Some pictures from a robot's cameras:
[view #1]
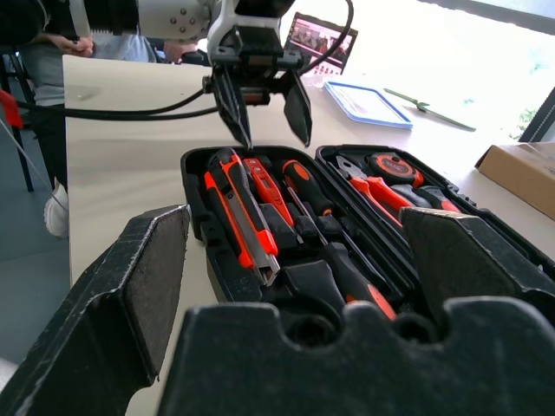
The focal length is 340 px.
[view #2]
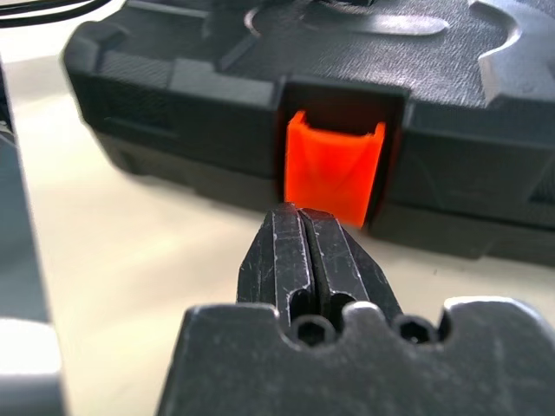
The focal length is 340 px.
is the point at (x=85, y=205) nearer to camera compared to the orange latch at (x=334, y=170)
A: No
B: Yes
A
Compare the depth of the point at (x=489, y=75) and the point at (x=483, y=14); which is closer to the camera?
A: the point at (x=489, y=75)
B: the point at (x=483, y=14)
A
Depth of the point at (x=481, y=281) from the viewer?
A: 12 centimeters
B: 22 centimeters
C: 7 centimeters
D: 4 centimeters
A
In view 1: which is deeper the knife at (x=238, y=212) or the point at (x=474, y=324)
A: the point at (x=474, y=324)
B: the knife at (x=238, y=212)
B
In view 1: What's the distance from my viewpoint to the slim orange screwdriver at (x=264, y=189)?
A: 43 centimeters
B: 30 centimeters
B
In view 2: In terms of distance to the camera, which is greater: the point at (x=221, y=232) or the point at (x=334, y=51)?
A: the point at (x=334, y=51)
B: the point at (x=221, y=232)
B
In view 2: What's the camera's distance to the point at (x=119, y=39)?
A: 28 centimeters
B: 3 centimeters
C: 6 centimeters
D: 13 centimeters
D
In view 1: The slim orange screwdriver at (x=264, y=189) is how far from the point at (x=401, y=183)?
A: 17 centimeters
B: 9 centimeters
A
